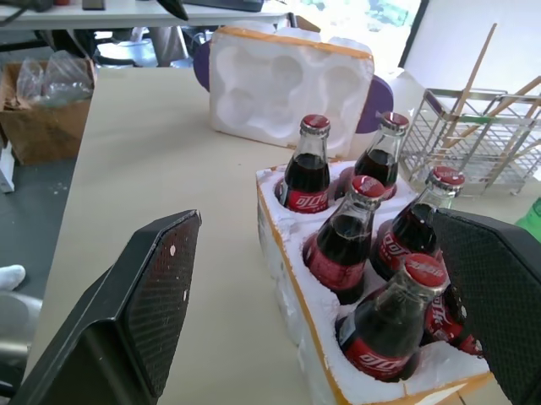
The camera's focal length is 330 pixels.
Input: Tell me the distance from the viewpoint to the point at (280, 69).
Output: Roughly 50.4 centimetres from the viewpoint.
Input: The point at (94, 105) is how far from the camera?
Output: The point at (94, 105) sits about 65.4 centimetres away.
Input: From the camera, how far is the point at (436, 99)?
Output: The point at (436, 99) sits about 48.6 centimetres away.
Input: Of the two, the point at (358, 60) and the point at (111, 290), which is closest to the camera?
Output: Pretty sure it's the point at (111, 290).
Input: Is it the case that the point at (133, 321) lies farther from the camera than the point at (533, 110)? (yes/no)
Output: No
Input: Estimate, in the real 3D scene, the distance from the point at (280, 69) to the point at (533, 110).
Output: The distance is about 36.5 centimetres.
